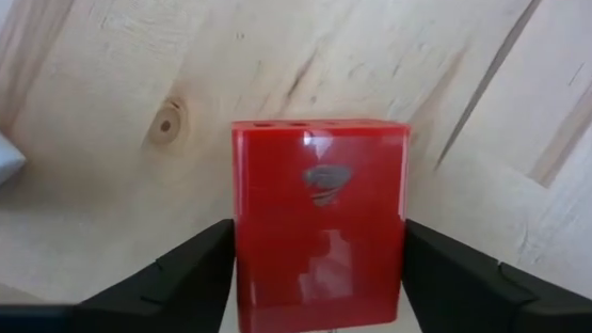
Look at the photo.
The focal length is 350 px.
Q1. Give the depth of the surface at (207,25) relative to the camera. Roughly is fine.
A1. 4 in.

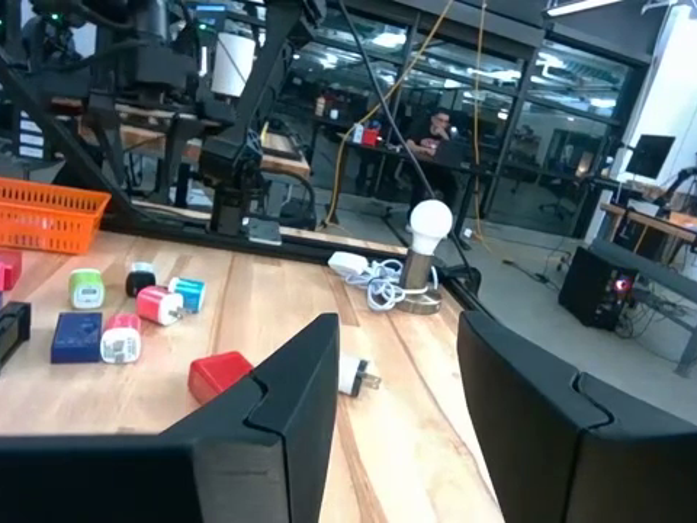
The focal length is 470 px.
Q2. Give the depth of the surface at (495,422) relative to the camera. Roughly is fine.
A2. 3 in.

